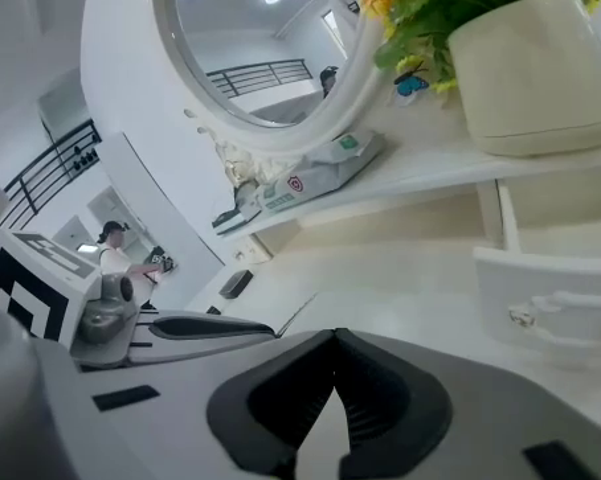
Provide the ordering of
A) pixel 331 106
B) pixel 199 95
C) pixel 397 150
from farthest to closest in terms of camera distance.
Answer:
1. pixel 199 95
2. pixel 331 106
3. pixel 397 150

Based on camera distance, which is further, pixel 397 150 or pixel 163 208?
pixel 163 208

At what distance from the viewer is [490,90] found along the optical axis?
2.33 inches

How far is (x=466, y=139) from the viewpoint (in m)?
0.12

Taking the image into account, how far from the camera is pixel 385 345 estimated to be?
81 millimetres

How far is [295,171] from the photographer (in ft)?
0.70

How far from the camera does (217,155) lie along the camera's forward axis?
0.49m

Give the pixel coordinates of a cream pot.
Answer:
(532, 68)

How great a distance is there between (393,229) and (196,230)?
156.3 cm

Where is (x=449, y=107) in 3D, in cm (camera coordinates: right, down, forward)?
(15.3, -14.2, 15.1)

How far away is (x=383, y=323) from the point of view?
0.15 meters

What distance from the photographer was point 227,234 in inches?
18.60

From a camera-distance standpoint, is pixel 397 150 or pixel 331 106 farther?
pixel 331 106

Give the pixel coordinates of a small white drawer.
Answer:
(599,253)

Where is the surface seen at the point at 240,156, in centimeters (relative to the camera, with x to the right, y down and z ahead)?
(-14.2, -18.9, 44.0)

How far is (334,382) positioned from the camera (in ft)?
0.32

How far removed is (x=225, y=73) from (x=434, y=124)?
5.26 m

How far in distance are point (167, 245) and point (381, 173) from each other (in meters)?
1.67

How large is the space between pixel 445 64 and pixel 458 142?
8.1cm
